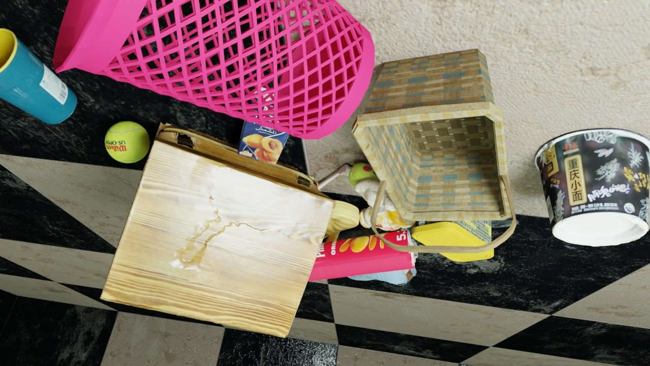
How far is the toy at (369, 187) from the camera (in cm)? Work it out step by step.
Edge pixels: (355, 163), (383, 211)
True size across the line of sight ≈ 8.3 cm
Size in the image = √((383 - 355)² + (211 - 163)²) = 56 px
Focal length ≈ 470 px
Distance from the camera = focal length × true size / size in the image = 470 × 8.3 / 56 = 69.7 cm
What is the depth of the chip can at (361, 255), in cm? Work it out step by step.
Edge pixels: (312, 269), (414, 255)
True size across the line of sight ≈ 18.5 cm
Size in the image = √((414 - 312)² + (269 - 255)²) = 103 px
Distance from the camera = focal length × true size / size in the image = 470 × 18.5 / 103 = 84.4 cm
